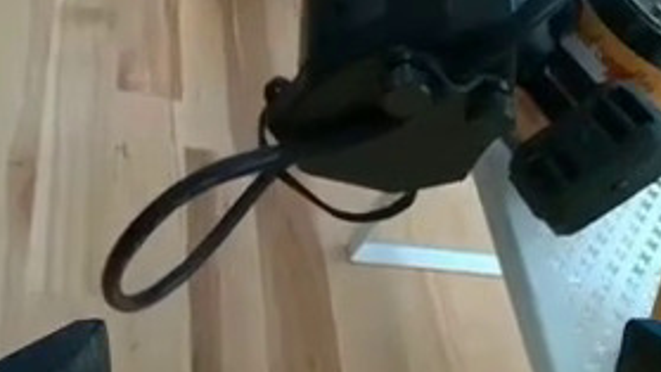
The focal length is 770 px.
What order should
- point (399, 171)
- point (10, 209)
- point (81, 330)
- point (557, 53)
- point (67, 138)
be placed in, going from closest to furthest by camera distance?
point (81, 330), point (399, 171), point (557, 53), point (10, 209), point (67, 138)

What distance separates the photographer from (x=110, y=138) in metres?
0.472

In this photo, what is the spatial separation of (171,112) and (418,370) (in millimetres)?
229

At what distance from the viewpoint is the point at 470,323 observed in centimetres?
49.9

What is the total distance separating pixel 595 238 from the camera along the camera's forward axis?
1.155ft

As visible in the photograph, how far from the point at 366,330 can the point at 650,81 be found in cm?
22.6

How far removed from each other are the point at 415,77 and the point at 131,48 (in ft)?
1.193

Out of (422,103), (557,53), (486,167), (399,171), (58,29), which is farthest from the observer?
(58,29)

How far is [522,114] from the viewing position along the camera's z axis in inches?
12.29

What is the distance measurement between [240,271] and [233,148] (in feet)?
0.308

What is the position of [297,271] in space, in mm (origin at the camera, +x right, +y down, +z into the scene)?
(-20, 52, 469)

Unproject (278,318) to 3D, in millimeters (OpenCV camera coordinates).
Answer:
(-30, 77, 443)

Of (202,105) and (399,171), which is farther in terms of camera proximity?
(202,105)

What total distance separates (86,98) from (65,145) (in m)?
0.042

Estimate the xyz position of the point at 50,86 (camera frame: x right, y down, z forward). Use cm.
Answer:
(-17.6, -6.3, 47.9)

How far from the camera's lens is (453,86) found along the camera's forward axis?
8.25 inches

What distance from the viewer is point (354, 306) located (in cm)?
47.0

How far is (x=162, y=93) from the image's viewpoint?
1.678 ft

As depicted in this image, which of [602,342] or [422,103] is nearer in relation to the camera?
[422,103]

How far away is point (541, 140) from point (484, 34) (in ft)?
0.384

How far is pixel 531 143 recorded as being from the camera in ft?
1.019

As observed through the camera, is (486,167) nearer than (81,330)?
No

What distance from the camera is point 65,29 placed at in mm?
511
